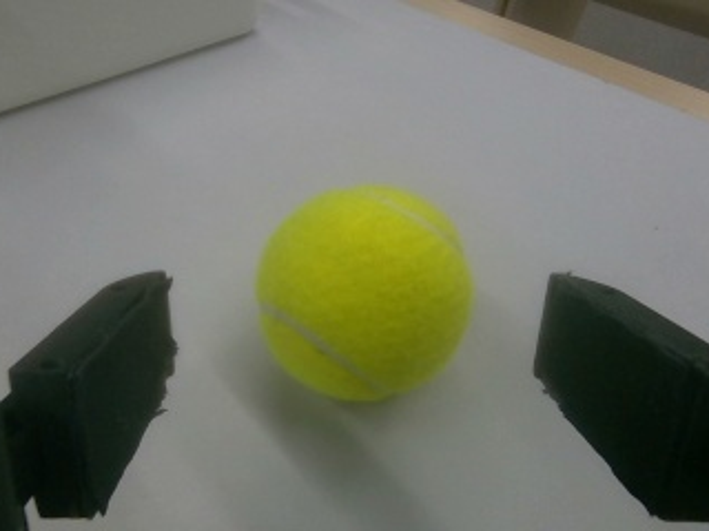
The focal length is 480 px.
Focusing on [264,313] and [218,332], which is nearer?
[264,313]

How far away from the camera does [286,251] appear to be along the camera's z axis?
0.450 feet

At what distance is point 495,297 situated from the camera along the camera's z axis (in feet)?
0.68

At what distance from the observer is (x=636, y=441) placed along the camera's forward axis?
7.7 cm

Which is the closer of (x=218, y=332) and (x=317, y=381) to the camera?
(x=317, y=381)

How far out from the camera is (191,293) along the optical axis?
19.1cm

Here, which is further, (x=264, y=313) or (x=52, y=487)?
(x=264, y=313)

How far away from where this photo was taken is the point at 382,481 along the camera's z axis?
15.3 cm

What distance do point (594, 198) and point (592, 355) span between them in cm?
19.5

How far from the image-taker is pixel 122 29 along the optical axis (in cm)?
27.6

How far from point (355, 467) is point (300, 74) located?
0.25 meters

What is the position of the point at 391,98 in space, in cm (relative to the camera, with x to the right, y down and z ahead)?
(2.2, -10.5, 30.5)

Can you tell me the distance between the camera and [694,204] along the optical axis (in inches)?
10.27

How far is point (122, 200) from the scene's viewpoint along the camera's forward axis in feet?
0.73

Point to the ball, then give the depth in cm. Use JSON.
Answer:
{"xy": [364, 290], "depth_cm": 12.8}

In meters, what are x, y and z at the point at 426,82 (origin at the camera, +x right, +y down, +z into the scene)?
(0.047, -0.120, 0.321)

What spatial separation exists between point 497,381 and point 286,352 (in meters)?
0.08

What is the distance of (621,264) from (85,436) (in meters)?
0.23
